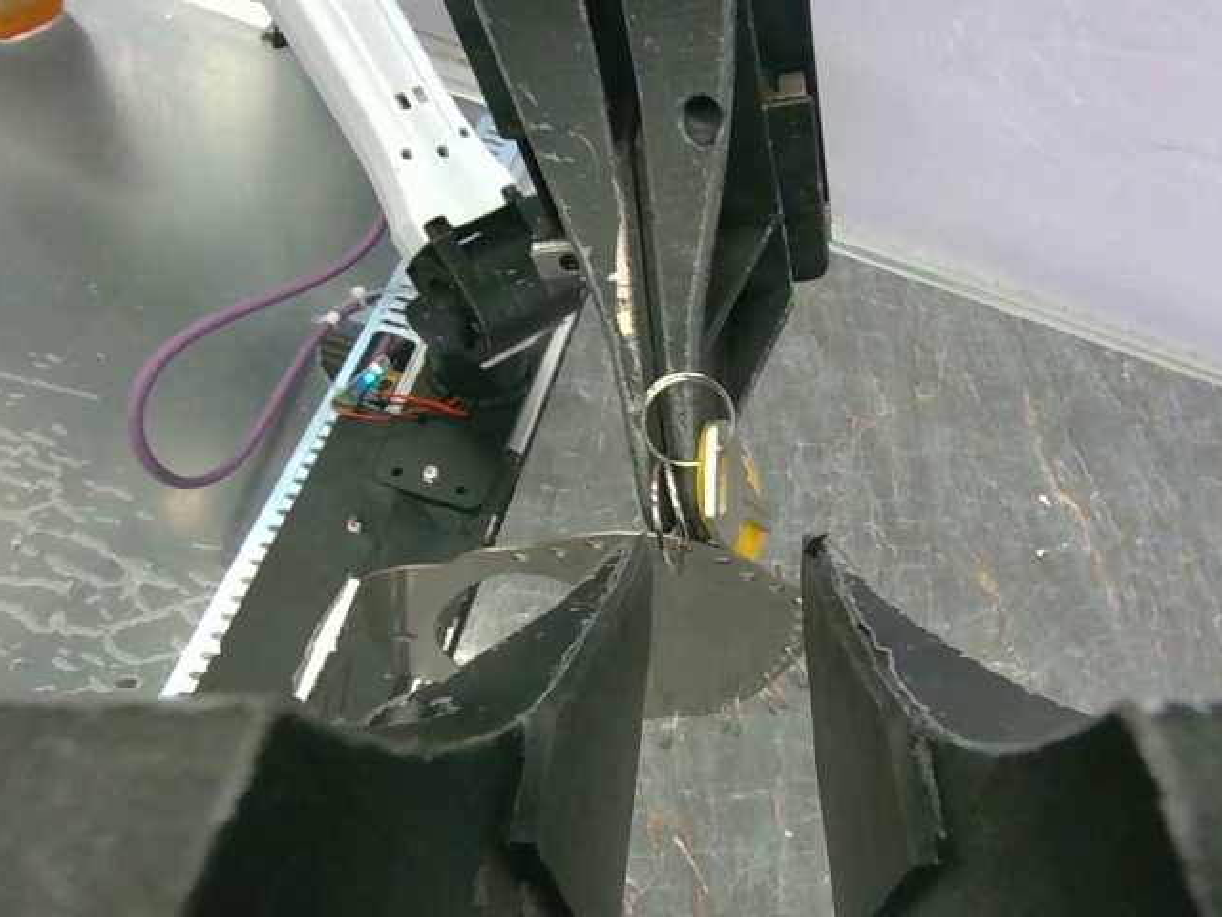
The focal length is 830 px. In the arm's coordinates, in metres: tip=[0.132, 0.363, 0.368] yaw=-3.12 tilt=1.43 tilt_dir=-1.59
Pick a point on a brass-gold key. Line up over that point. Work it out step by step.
Brass-gold key: at (732, 491)
Going straight down, the gripper lands at: (546, 813)
Error right in the picture ~ 0.004 m
Error up in the picture ~ 0.019 m
Picture right, in the arm's axes = (cos(yaw), sin(yaw)) = (cos(-3.12), sin(-3.12)) = (-1.000, -0.022)
Picture up, in the arm's axes = (-sin(yaw), cos(yaw)) = (0.022, -1.000)
Move = error right * picture right + error up * picture up = 0.004 * (-1.000, -0.022) + 0.019 * (0.022, -1.000) = (-0.004, -0.019) m
Target = tip + move = (0.132, 0.363) + (-0.004, -0.019) = (0.128, 0.344) m
Length of the move = sqrt((-0.004)**2 + (-0.019)**2) = 0.019 m
Lined up before the move (within 0.02 m)? 0.019 < 0.02, so yes
